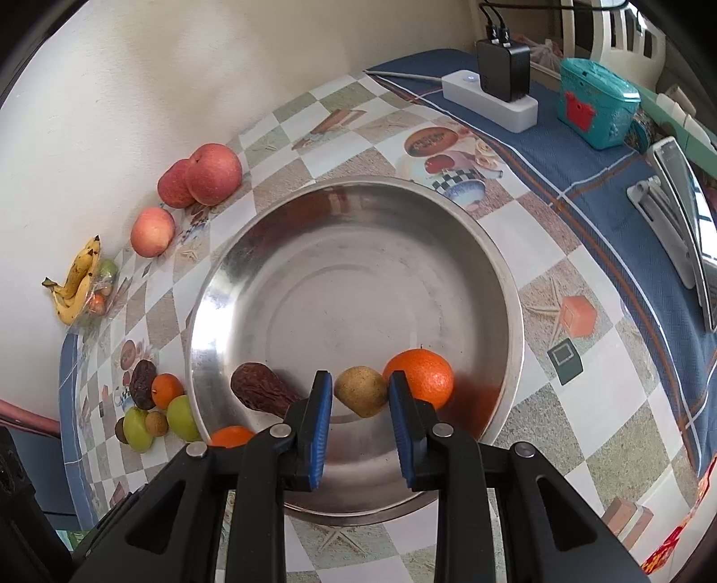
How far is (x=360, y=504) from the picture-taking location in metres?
0.126

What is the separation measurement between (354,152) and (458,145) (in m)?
0.102

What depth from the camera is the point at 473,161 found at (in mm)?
200

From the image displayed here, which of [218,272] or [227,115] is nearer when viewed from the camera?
[218,272]

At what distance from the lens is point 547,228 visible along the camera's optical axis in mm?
167

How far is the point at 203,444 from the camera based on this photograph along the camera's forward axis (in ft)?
0.222

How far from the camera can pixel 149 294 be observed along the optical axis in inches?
11.59

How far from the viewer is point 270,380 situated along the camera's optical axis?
17.3 centimetres

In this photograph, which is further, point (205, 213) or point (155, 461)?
point (205, 213)

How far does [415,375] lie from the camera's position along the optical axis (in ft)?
0.440

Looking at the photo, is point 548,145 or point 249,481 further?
point 548,145

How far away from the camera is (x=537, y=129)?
0.669ft

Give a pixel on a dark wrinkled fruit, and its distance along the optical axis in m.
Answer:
(262, 388), 0.169 m

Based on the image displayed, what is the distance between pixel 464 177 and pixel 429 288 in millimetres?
106

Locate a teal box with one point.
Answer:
[594, 103]

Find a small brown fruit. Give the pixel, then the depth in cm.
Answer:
(361,390), 12.3 cm

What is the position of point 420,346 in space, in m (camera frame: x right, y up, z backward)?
(0.041, -0.025, -0.173)

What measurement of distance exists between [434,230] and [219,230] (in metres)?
0.234

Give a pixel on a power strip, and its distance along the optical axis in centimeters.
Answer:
[489,101], 20.6 centimeters

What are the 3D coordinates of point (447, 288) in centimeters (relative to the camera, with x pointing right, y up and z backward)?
(6.0, 1.3, -17.7)

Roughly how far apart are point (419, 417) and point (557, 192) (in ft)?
0.692
